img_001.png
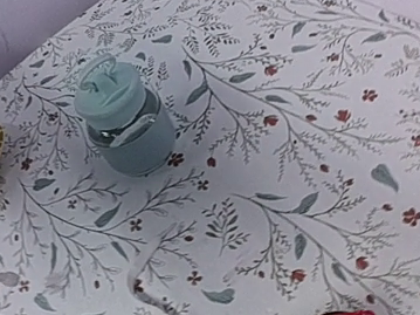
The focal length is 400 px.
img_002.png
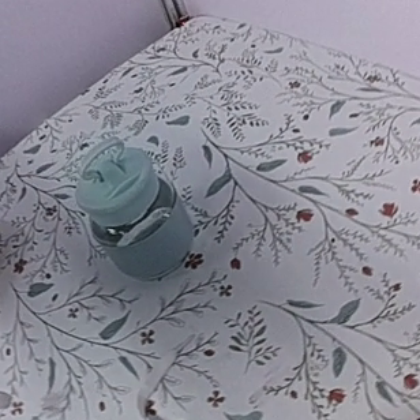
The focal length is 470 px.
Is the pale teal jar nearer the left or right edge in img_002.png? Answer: left
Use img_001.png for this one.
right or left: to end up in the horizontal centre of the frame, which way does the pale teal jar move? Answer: right
